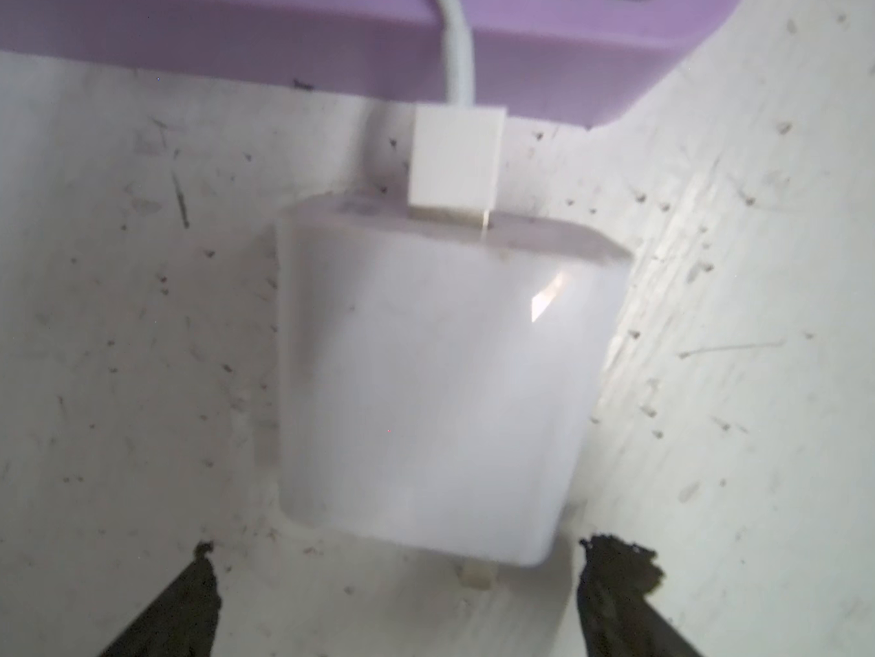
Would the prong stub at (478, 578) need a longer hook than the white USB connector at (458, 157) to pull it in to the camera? yes
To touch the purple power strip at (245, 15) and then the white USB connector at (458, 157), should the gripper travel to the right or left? right
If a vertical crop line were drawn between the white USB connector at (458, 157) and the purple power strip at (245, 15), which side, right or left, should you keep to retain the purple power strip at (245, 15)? left
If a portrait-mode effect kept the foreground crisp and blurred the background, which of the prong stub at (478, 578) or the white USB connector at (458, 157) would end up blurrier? the prong stub
